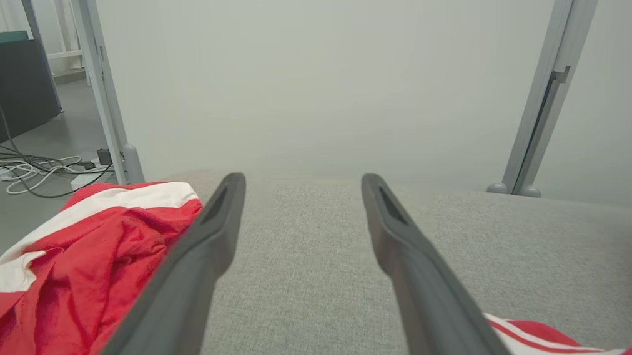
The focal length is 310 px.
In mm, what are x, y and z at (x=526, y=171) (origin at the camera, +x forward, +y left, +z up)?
(671, -464, 12)

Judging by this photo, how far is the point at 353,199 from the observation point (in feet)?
1.289

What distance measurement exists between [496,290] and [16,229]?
4.038 feet

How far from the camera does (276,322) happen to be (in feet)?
0.757

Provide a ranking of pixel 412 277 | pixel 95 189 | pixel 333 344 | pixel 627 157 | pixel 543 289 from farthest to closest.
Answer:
pixel 627 157 → pixel 95 189 → pixel 543 289 → pixel 333 344 → pixel 412 277

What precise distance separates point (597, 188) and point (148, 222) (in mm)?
846

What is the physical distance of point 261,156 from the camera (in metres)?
0.784

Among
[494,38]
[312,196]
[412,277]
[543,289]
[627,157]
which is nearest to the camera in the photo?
[412,277]

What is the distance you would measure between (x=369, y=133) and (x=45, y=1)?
11.046 ft

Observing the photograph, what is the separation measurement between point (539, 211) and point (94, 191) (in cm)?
49.7

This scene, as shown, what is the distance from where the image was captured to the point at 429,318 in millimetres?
62

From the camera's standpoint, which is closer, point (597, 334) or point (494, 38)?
point (597, 334)

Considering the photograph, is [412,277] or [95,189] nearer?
[412,277]

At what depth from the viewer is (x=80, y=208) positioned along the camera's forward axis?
0.907ft

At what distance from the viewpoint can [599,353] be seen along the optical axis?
0.187 m

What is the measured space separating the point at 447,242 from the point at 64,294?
1.077ft

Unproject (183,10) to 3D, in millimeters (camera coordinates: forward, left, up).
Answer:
(651, 294, 370)

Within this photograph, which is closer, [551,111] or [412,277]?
[412,277]

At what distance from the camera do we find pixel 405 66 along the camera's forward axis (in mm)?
613

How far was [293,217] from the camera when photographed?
35.1 centimetres

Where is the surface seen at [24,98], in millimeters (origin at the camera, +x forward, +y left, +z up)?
(1526, 1539, 414)

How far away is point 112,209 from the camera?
10.75 inches

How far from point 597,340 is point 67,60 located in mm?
3813
